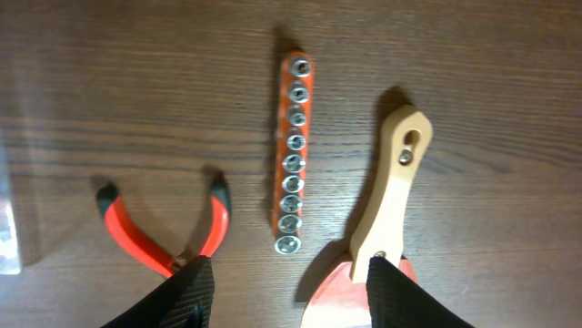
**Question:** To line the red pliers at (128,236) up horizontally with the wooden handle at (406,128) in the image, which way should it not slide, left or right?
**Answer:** left

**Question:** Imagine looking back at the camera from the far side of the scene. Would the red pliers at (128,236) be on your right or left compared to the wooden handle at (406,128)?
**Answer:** right

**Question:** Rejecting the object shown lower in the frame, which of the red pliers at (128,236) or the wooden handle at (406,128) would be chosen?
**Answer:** the wooden handle

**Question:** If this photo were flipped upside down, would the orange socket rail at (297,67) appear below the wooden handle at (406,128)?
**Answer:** yes

